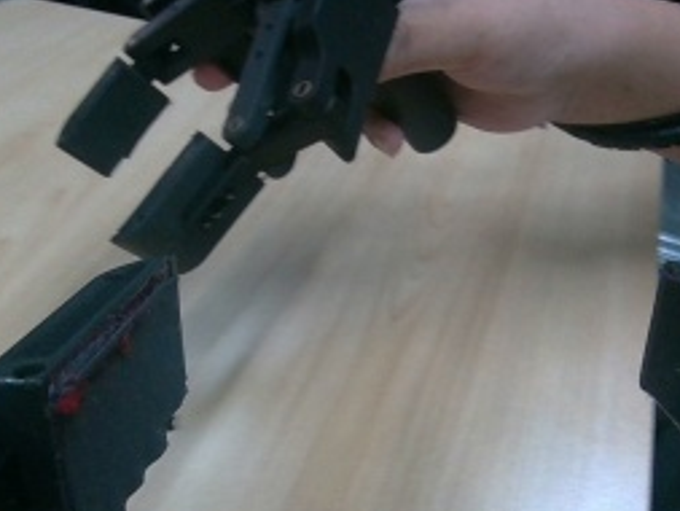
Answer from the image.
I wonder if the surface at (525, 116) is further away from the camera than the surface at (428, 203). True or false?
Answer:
False
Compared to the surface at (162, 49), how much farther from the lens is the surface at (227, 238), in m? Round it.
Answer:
0.12
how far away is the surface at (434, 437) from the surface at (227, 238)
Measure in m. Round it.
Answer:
0.16
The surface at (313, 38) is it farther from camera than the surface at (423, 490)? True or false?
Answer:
False
